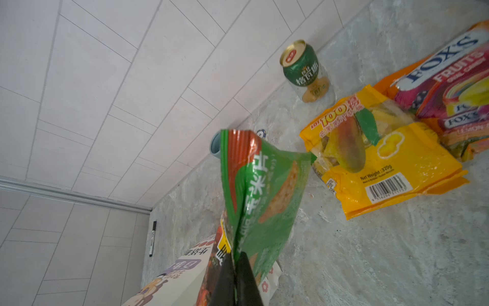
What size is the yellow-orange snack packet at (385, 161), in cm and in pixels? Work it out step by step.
Physical span ~ 16.8 cm
Edges: (343, 98), (409, 198)
Apparent span = sqrt((409 - 343)**2 + (198 - 98)**2) = 120 px
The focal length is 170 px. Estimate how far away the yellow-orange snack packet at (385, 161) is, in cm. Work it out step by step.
Distance = focal length * physical span / apparent span = 170 * 16.8 / 120 = 23.8 cm
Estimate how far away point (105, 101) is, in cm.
47.5
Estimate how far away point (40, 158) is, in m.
0.57
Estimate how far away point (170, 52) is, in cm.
41.2
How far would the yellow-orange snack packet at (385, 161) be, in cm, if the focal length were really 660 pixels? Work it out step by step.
Distance = focal length * physical span / apparent span = 660 * 16.8 / 120 = 92.4 cm
